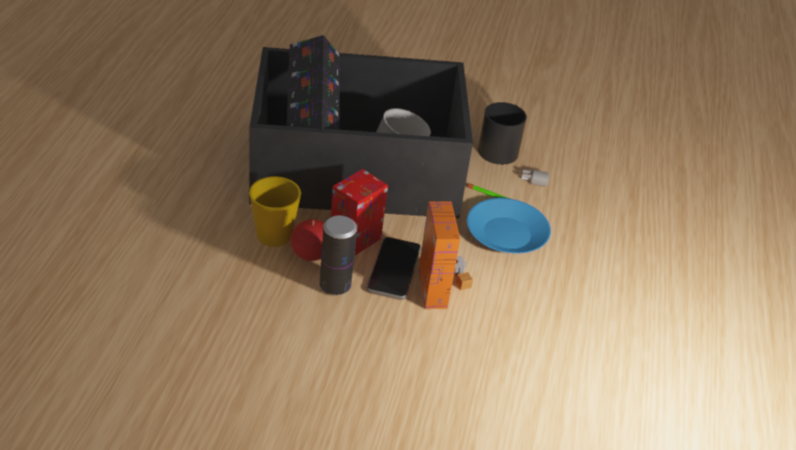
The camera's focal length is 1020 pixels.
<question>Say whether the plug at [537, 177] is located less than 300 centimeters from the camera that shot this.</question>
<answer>Yes.</answer>
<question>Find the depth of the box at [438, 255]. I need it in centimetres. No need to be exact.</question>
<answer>158 centimeters.</answer>
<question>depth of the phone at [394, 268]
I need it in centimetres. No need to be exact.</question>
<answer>172 centimeters.</answer>
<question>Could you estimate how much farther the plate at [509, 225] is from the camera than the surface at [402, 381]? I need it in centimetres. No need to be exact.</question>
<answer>30 centimeters.</answer>
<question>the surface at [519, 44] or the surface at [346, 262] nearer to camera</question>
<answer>The surface at [346, 262].</answer>
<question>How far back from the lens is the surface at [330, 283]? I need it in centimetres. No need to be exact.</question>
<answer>164 centimeters.</answer>
